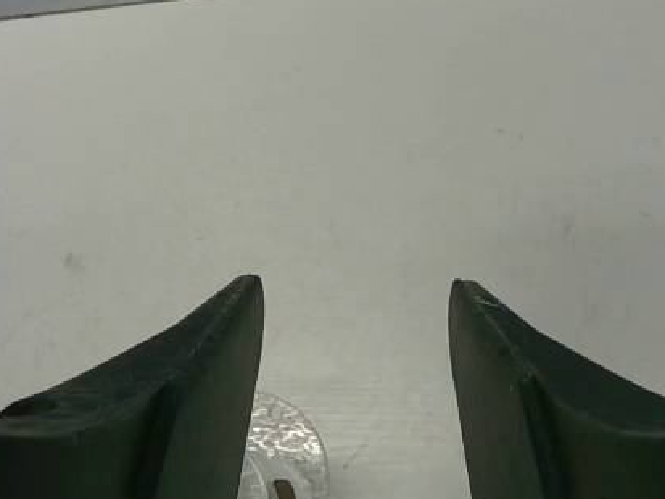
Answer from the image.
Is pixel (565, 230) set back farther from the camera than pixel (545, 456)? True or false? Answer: true
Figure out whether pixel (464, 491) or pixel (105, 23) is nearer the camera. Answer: pixel (464, 491)
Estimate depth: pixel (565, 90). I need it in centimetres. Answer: approximately 47.4 cm
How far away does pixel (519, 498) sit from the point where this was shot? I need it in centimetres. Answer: approximately 8.3 cm
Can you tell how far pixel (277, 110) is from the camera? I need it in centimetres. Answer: approximately 52.6 cm
